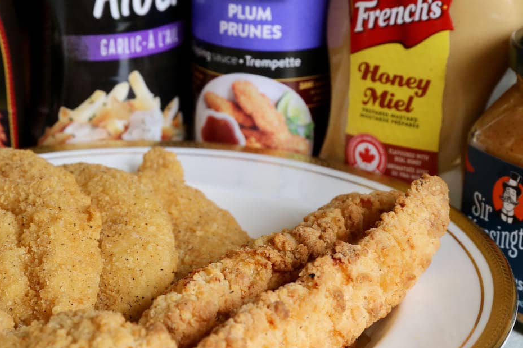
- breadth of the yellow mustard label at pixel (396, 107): 4.1 centimetres
